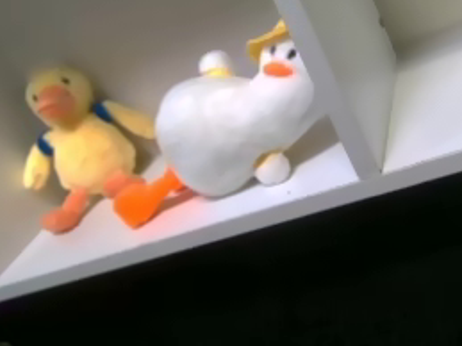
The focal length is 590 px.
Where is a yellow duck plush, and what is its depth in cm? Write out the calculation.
Location: (82, 147)
Edges: (30, 148), (133, 152)
Apparent size = √((133 − 30)² + (152 − 148)²) = 103 px
Physical size ≈ 8.8 cm
Depth = focal length × physical size ÷ apparent size = 590 × 8.8 ÷ 103 = 50.4 cm
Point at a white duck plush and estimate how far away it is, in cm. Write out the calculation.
Location: (232, 120)
Edges: (186, 83), (233, 189)
Apparent size = √((233 − 186)² + (189 − 83)²) = 116 px
Physical size ≈ 7.2 cm
Depth = focal length × physical size ÷ apparent size = 590 × 7.2 ÷ 116 = 36.6 cm
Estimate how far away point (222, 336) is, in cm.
40.6
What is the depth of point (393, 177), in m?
0.313
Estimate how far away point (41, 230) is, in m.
0.489
